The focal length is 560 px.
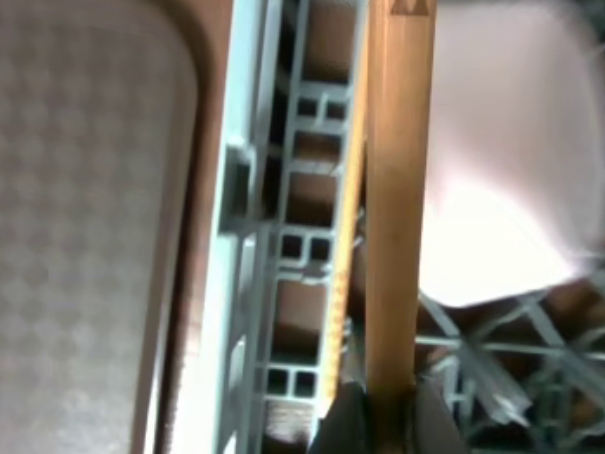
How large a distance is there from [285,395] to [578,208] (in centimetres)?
16.9

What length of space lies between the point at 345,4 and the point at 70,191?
162 mm

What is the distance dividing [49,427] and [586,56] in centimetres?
30.0

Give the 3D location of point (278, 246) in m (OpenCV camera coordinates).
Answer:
(-0.011, 0.009, 0.272)

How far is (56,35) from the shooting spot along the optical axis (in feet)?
0.935

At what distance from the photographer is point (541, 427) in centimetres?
27.4

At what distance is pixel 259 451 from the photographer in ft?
0.938

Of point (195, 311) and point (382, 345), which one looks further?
point (195, 311)

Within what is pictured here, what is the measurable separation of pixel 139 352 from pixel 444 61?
0.209 m

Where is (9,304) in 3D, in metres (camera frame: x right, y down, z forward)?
(-0.143, 0.038, 0.297)

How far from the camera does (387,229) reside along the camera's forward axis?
76mm

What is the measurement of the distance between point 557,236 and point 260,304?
0.407ft

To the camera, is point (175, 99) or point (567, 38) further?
point (175, 99)

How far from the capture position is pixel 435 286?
0.619 ft

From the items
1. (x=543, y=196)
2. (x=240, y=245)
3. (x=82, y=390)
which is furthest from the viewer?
(x=82, y=390)

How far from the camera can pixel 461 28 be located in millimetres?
173

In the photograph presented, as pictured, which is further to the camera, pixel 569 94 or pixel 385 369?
pixel 569 94

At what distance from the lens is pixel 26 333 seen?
0.977 feet

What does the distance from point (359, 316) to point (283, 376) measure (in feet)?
0.160

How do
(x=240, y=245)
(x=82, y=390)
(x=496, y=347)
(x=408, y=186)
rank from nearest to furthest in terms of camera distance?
(x=408, y=186) → (x=240, y=245) → (x=496, y=347) → (x=82, y=390)

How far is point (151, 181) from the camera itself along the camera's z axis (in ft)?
0.943

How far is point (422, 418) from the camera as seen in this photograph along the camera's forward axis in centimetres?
7.9

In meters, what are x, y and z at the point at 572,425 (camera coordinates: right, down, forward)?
(0.140, 0.103, 0.276)
